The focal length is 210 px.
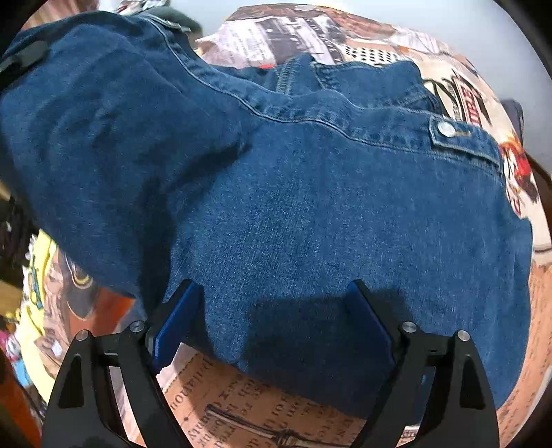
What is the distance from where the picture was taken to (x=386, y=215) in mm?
113

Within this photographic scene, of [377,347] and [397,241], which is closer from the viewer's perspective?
[377,347]

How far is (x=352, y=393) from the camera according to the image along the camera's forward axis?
7.9 centimetres

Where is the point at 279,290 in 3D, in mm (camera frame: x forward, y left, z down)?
(110, -6, 33)

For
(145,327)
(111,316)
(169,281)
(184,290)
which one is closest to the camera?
(145,327)

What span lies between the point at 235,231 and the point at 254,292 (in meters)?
0.04

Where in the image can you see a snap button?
(445, 128)

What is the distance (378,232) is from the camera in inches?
4.37

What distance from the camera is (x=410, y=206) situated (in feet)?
0.36

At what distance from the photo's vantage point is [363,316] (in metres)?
0.08

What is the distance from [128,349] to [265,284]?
0.251 feet

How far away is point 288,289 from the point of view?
0.358 ft

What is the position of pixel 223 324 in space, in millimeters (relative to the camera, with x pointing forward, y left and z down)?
(105, 24, 52)

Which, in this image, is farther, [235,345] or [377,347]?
[235,345]

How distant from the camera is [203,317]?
4.20 inches

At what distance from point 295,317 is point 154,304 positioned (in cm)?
8.4

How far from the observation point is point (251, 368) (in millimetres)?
97

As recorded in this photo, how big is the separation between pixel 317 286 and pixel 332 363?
0.139ft

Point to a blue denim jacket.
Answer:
(345, 206)
